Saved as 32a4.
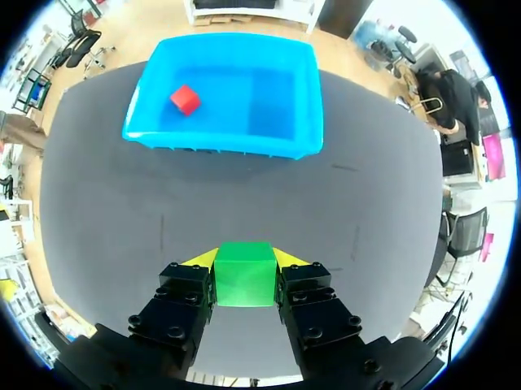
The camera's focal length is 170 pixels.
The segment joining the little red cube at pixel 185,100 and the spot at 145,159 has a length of 10.8 centimetres.
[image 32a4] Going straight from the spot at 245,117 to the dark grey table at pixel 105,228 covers 29.9 centimetres.
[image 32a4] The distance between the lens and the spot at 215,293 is 8.7 centimetres.
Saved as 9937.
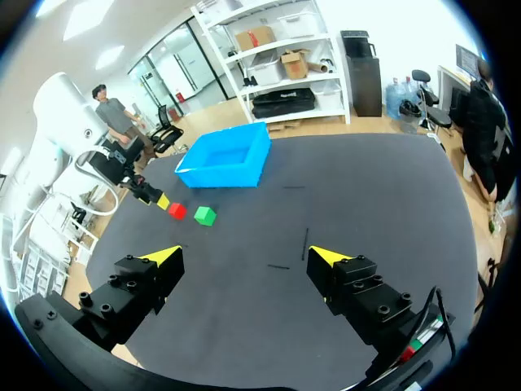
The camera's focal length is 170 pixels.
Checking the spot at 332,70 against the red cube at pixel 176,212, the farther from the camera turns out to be the spot at 332,70.
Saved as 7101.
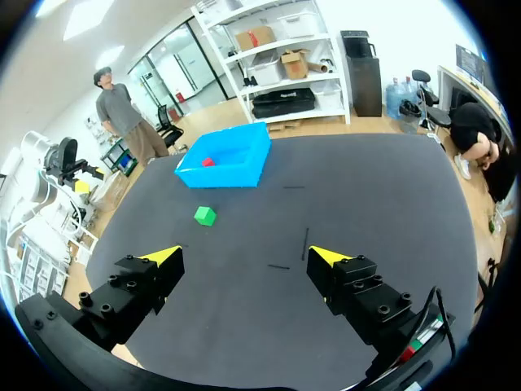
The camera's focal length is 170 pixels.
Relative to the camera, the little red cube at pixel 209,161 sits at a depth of 46.7 centimetres.
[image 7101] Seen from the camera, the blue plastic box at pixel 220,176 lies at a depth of 38.7 centimetres.
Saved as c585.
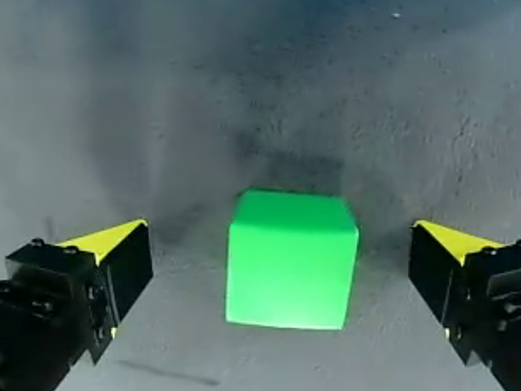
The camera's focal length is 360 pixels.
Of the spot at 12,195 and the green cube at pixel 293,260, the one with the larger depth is the spot at 12,195.
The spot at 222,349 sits 13.0 centimetres from the camera.
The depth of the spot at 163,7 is 9.7 centimetres.
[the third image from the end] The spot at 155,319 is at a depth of 24.4 centimetres.
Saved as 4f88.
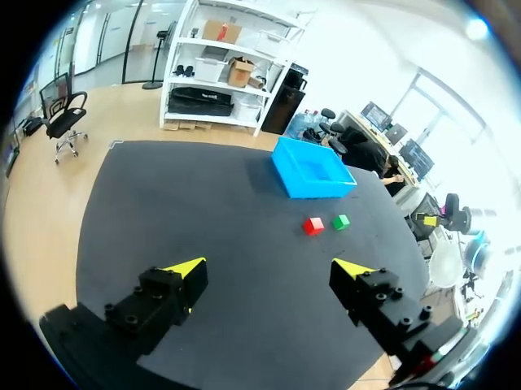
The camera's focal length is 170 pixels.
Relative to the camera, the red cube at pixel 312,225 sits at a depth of 35.4 centimetres.
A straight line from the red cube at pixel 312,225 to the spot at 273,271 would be 13.2 centimetres long.
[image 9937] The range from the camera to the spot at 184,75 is 305.8 centimetres.
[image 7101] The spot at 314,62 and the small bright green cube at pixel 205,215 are 186.4 centimetres apart.
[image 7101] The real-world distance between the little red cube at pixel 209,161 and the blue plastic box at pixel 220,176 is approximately 10.4 centimetres.
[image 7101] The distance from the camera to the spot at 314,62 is 135.0 centimetres.
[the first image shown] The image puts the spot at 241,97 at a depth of 23.0 centimetres.
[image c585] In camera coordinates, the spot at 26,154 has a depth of 11.7 centimetres.
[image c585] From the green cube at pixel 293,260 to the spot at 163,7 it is 8.2 centimetres.
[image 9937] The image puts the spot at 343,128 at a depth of 149.9 centimetres.
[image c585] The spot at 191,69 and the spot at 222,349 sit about 10.1 centimetres from each other.
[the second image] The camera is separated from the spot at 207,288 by 26.7 centimetres.
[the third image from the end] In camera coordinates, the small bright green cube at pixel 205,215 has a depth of 34.7 centimetres.
